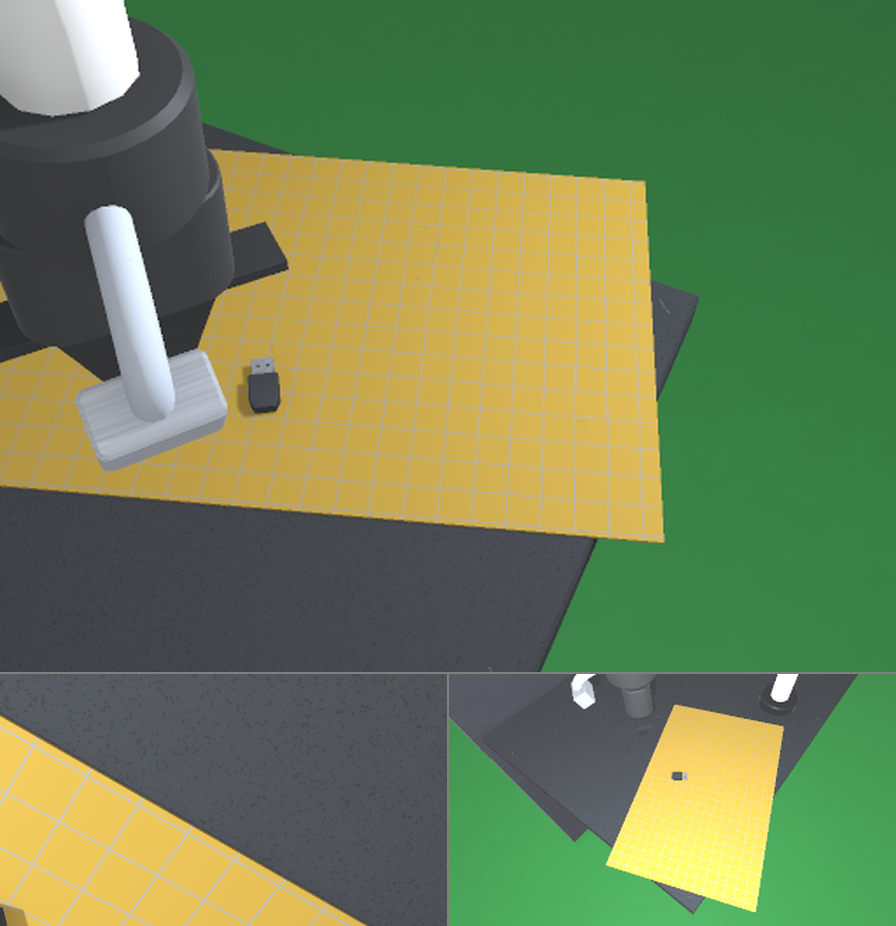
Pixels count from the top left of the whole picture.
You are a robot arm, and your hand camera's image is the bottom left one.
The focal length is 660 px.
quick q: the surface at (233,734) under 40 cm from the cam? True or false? True
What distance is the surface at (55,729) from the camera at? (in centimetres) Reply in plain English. Measured from the camera, the surface at (55,729) is 18.5 cm away.
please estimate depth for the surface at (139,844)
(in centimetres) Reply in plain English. The estimated depth of the surface at (139,844) from the camera is 20.0 cm.
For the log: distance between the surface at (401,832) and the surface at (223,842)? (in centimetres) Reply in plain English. The 3D distance between the surface at (401,832) and the surface at (223,842) comes to 5.5 cm.
